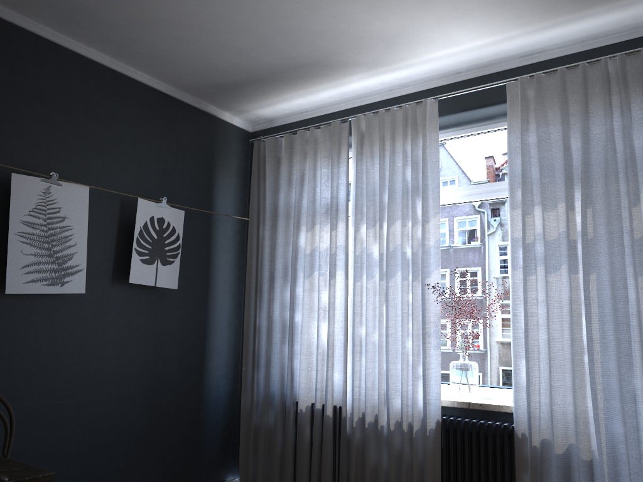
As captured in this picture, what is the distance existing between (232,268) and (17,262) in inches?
70.1

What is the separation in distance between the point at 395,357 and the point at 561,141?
1630 millimetres

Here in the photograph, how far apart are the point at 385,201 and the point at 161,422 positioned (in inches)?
85.5

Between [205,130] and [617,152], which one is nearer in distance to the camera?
[617,152]

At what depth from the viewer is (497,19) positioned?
3.14m

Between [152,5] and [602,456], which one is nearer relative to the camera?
[602,456]

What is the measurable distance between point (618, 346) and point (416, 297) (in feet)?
3.77

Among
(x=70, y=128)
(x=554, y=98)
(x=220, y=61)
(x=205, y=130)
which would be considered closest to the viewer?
(x=554, y=98)

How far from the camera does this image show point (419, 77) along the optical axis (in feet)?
12.7

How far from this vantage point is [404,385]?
3466 mm

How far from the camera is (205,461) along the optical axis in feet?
13.7

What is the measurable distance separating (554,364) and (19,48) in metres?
3.49

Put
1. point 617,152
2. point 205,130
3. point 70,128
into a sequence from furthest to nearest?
1. point 205,130
2. point 70,128
3. point 617,152

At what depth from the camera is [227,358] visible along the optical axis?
4433 mm

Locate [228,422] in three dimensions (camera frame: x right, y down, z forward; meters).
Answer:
(-0.73, 1.36, 4.40)

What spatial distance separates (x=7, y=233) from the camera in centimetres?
309

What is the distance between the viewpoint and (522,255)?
3208 millimetres

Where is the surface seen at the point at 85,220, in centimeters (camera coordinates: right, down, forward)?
(-144, -18, 338)

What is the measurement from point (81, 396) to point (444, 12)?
3086 millimetres

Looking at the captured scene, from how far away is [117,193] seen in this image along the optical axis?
369 cm

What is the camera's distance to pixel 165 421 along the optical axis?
3.89 metres

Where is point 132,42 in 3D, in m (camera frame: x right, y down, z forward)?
(-1.18, -1.29, 3.48)

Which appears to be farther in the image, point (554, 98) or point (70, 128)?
point (70, 128)
